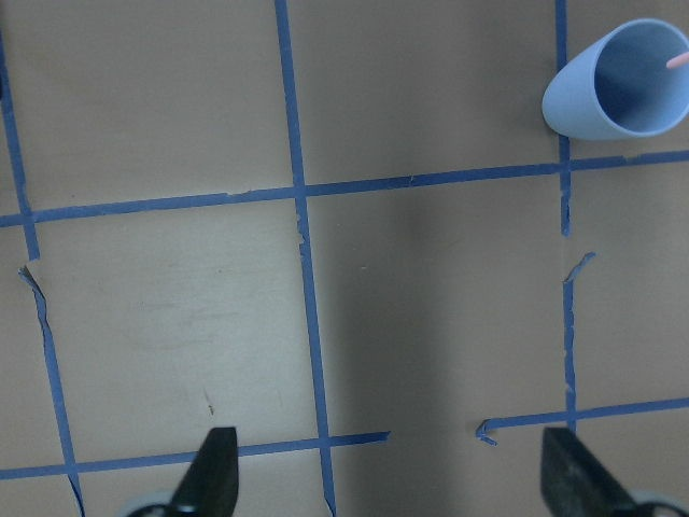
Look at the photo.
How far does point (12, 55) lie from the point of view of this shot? Approximately 41.7 centimetres.
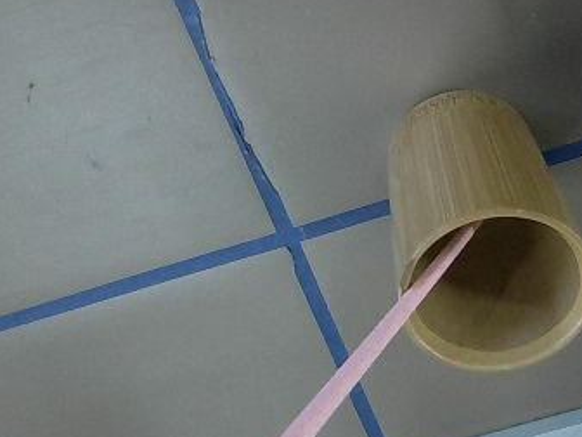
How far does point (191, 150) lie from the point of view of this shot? Approximately 44.5 centimetres.
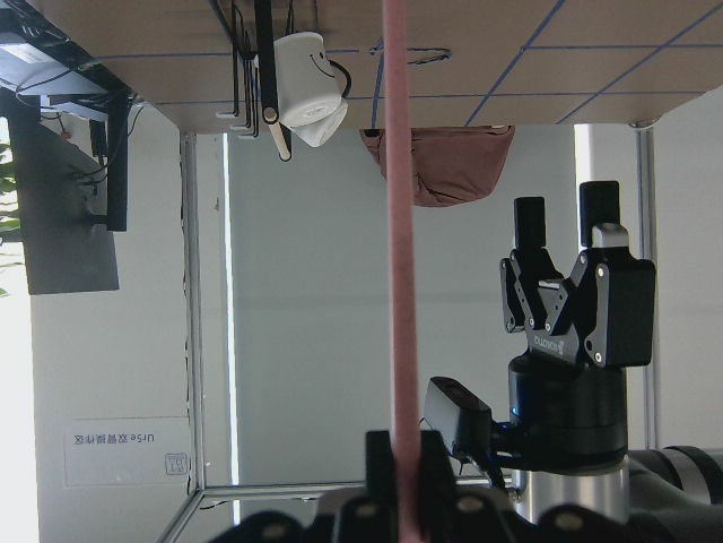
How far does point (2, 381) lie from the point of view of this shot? Approximately 250.8 centimetres.
